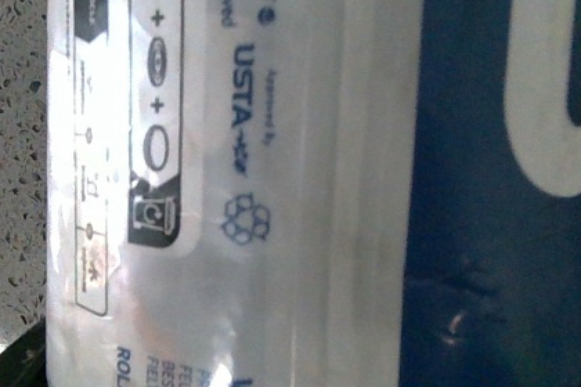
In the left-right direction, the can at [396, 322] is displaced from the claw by 0.4 inches to the right.
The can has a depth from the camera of 2.3 inches.
